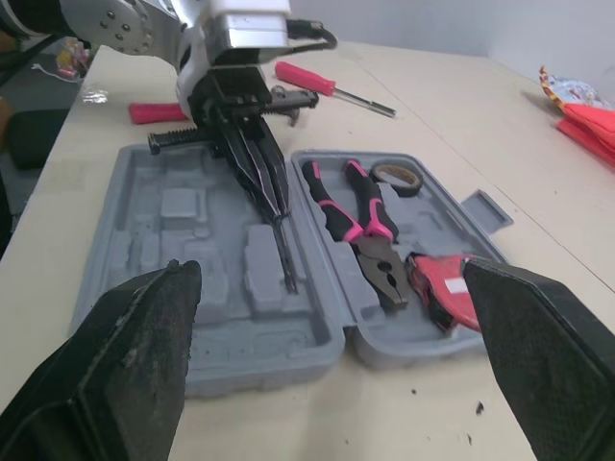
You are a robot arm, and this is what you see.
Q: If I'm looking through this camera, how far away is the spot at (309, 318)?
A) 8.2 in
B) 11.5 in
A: A) 8.2 in
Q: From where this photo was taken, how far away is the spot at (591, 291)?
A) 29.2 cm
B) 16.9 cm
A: A) 29.2 cm
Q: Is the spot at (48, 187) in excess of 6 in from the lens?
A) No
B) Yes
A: B) Yes
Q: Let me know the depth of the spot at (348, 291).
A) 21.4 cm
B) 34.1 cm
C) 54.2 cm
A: A) 21.4 cm
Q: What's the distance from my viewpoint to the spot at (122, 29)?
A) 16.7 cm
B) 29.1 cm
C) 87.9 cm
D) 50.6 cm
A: B) 29.1 cm
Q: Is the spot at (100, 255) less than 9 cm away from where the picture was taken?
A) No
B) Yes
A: A) No
